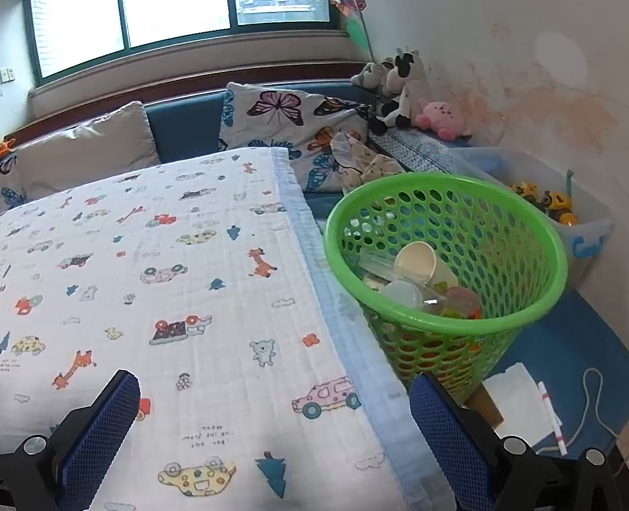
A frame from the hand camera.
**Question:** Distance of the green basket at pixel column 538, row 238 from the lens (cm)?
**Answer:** 33 centimeters.

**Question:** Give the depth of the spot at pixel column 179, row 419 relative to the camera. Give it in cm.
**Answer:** 20 centimeters.

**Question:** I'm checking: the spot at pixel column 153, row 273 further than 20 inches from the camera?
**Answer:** Nope.

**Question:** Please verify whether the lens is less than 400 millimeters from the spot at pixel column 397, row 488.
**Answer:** Yep.

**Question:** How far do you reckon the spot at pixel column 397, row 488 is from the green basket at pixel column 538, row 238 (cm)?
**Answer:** 31 centimeters.

